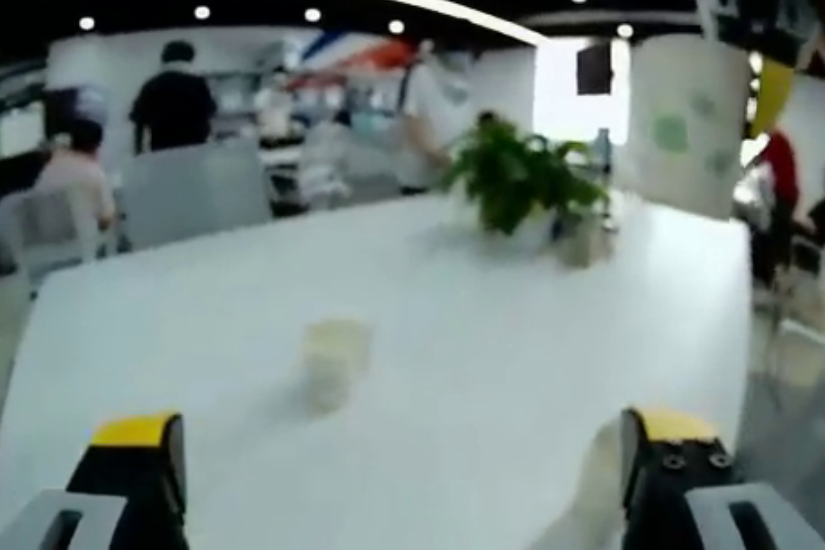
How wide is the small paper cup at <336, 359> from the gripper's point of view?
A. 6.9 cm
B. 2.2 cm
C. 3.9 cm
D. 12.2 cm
A
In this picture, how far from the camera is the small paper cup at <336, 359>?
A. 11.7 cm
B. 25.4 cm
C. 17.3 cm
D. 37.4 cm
D
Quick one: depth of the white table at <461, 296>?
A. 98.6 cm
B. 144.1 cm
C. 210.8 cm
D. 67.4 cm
D
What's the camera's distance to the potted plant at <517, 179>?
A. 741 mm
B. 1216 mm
A
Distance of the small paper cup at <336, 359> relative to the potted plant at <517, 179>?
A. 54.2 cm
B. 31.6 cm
A
